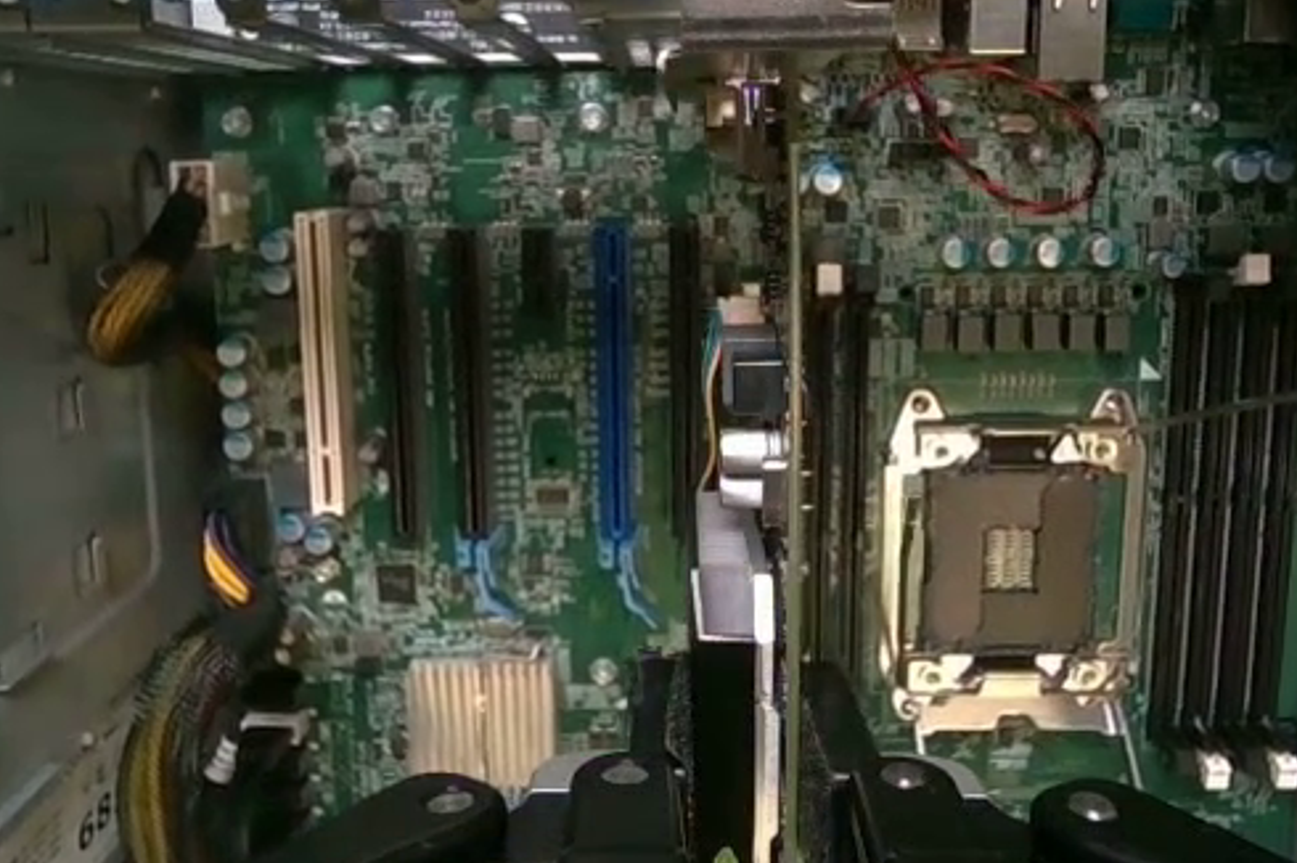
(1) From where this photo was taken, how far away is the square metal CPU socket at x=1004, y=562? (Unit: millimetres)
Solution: roughly 305 millimetres
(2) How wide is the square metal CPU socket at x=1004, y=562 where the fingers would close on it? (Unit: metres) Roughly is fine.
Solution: roughly 0.08 metres
